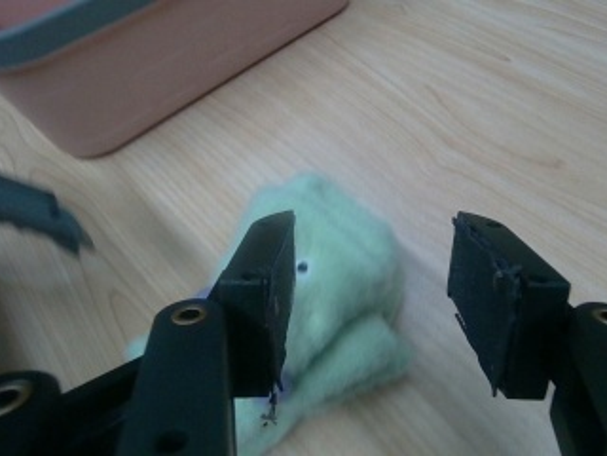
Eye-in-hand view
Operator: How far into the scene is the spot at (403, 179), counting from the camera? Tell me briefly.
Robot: 9.1 inches or so.
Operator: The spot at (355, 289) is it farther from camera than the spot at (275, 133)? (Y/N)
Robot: N
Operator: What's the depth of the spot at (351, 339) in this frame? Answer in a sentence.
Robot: Its depth is about 6.5 inches.
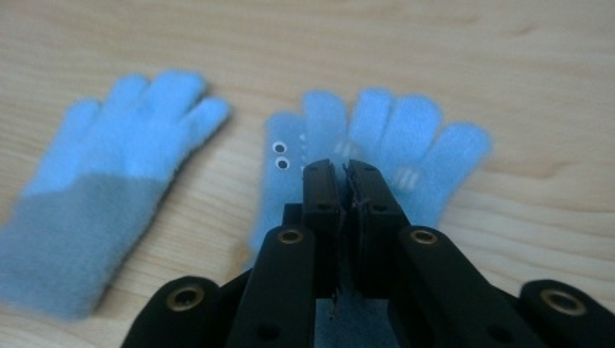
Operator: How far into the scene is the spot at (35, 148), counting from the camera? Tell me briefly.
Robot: 6.6 inches or so.
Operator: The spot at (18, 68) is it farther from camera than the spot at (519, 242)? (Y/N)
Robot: Y
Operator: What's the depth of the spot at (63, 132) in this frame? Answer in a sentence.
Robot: Its depth is about 6.4 inches.
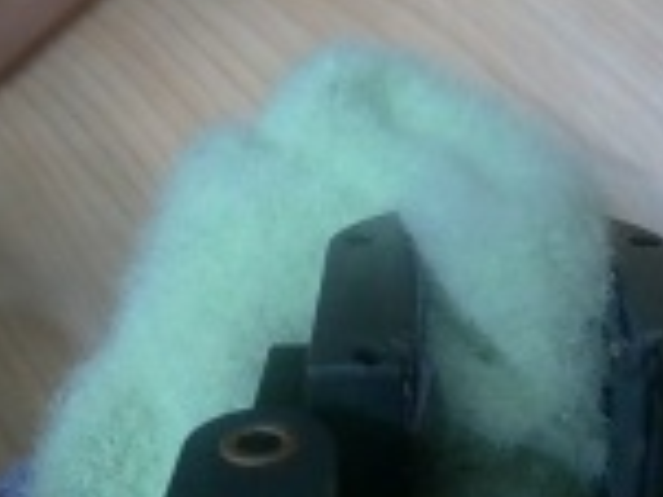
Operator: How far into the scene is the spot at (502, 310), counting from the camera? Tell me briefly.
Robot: 3.4 inches or so.
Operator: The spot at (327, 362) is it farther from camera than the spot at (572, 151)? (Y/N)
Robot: N
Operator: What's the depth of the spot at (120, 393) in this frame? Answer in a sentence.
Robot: Its depth is about 3.8 inches.
